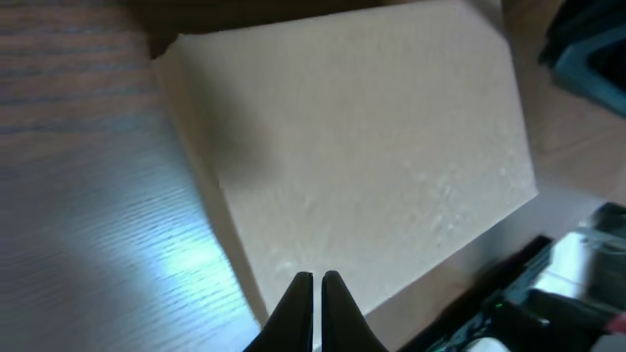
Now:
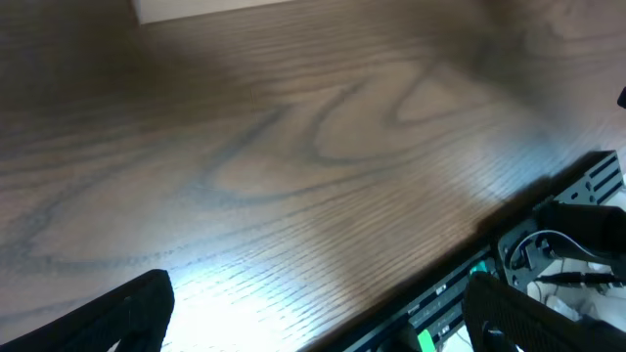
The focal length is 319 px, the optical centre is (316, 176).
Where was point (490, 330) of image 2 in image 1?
on the gripper
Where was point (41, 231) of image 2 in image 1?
out of view
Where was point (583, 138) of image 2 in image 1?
[537, 227]
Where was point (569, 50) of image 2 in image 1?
[552, 158]
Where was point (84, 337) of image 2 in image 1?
on the gripper
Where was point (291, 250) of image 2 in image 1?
out of view
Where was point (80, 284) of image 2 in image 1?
out of view
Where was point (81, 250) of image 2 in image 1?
out of view
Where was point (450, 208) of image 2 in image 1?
[427, 307]
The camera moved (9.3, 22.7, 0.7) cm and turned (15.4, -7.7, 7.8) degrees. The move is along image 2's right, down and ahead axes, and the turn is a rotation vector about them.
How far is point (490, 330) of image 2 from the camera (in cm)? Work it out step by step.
In image 1: it moves with the camera, so can't triangulate
Depth ≈ 8.2 cm
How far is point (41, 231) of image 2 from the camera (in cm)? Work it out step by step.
In image 1: out of view, so can't triangulate
Depth ≈ 19.8 cm
